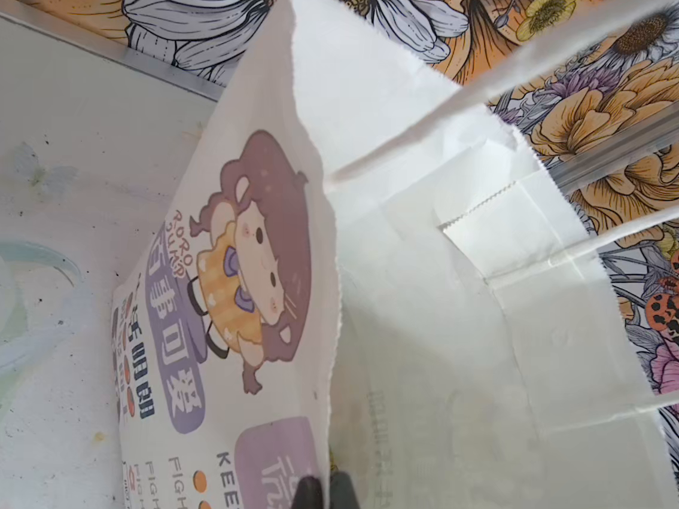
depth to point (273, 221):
118 millimetres.
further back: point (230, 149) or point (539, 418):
Point (539, 418).
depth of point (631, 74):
567 millimetres.
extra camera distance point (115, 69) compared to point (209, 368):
222 millimetres.
